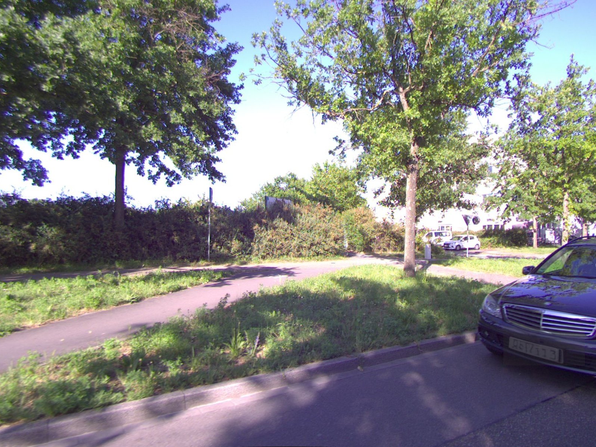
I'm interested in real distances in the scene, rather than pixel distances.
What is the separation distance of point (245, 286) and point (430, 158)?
6.44 metres

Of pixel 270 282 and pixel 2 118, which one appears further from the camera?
pixel 270 282

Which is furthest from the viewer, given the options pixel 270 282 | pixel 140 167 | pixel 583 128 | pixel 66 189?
pixel 140 167

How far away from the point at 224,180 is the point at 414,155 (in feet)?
27.4

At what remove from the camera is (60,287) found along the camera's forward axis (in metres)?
7.66

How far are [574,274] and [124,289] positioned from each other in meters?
7.79

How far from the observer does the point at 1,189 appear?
1339cm

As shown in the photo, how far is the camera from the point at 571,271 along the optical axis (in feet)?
18.0

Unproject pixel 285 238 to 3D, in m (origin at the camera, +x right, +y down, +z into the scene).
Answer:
(-0.57, 0.70, 17.12)

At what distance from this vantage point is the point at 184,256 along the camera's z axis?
14598 millimetres

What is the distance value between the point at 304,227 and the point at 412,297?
1110 cm

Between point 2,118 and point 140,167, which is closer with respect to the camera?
point 2,118

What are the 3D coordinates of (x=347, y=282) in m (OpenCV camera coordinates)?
(1.19, 1.36, 8.80)

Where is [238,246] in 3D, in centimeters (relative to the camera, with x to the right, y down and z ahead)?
(-253, 95, 1566)

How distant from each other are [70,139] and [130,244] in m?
4.51

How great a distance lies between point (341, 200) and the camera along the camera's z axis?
93.4 ft

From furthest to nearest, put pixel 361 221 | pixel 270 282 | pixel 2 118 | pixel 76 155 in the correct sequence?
1. pixel 361 221
2. pixel 76 155
3. pixel 270 282
4. pixel 2 118

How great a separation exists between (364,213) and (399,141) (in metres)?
15.4

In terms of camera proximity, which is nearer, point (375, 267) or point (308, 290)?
point (308, 290)

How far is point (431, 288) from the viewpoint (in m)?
8.47

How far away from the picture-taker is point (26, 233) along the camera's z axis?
1210 cm

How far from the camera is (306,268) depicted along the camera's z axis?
12.7 m

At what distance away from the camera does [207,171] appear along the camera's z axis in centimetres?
1584
